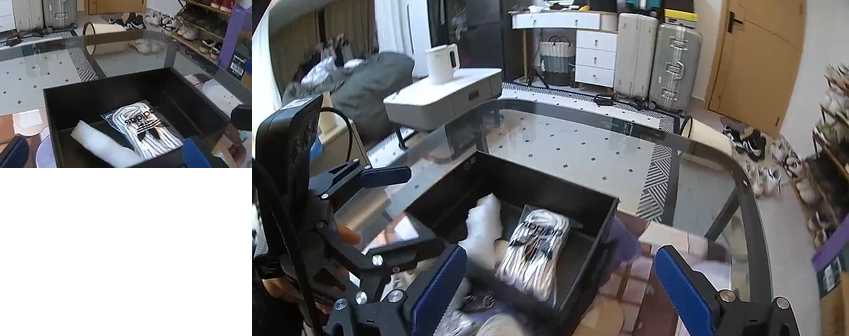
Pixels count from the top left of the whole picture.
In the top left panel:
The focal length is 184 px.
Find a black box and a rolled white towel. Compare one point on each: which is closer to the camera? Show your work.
Black box: pixel (108, 85), depth ≈ 22.2 cm
Rolled white towel: pixel (104, 150), depth ≈ 17.9 cm
Depths: 17.9 < 22.2
Answer: rolled white towel
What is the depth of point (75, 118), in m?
0.23
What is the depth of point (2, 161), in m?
0.08
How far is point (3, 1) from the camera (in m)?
1.45
